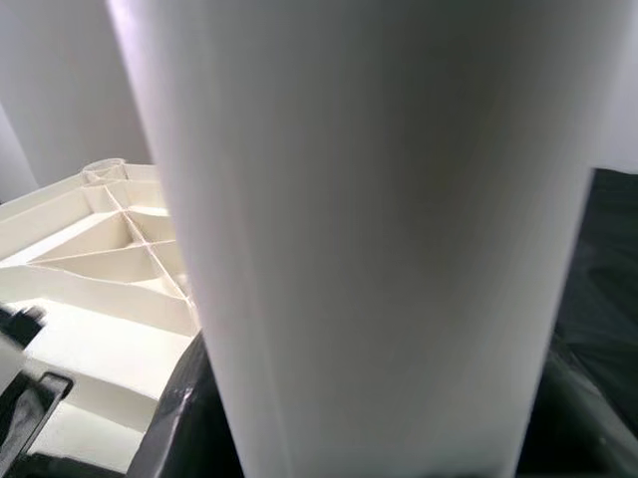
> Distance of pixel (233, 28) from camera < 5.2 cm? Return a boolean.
True
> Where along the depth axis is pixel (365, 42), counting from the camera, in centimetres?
Roughly 3.5 cm from the viewpoint.
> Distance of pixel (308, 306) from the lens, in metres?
Around 0.047 m.
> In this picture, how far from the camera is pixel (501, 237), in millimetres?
Somewhere near 45 mm.
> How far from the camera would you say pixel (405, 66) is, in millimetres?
36 mm from the camera.
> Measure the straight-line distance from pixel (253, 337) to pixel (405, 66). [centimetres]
Roughly 3.6 cm.
